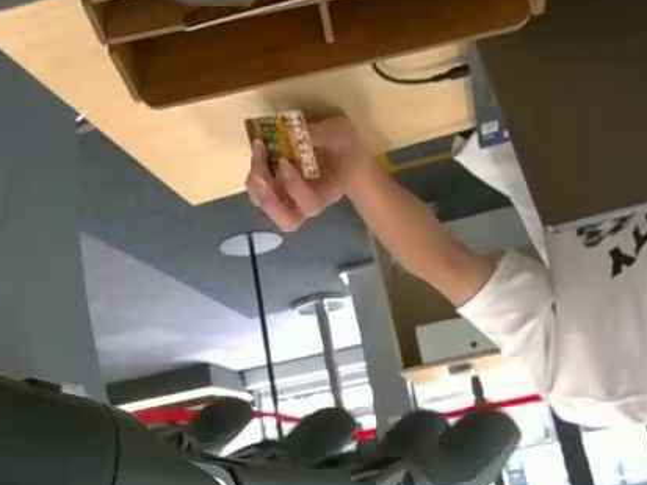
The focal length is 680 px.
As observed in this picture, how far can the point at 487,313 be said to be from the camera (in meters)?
0.849

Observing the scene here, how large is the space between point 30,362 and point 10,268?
0.569 ft

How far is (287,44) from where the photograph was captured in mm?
325

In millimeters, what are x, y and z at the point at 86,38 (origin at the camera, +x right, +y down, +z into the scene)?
(-169, -145, 488)

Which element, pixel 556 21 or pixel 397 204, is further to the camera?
pixel 397 204

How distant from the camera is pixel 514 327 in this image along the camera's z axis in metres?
0.849

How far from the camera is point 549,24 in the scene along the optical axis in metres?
0.465

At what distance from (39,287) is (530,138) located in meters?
1.005

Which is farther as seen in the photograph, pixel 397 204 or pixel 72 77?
pixel 397 204

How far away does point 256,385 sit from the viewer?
5636mm

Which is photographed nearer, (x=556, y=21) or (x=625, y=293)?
(x=556, y=21)

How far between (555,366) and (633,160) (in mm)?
550

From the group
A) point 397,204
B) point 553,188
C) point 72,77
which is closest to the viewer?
point 553,188

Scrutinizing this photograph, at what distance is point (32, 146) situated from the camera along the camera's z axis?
1266mm

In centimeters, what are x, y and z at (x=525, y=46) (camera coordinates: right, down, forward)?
(13.4, -13.0, 45.9)

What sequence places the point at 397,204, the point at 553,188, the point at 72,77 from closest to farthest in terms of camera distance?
the point at 553,188 → the point at 72,77 → the point at 397,204

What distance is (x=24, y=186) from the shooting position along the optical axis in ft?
3.980

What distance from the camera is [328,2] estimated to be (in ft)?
0.979

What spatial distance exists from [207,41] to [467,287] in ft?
1.879

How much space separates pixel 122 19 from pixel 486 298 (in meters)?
0.636

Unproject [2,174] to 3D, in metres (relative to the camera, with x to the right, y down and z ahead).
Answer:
(-0.576, -0.121, 1.205)

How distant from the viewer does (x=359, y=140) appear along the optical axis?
0.660m

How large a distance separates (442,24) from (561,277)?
0.617m
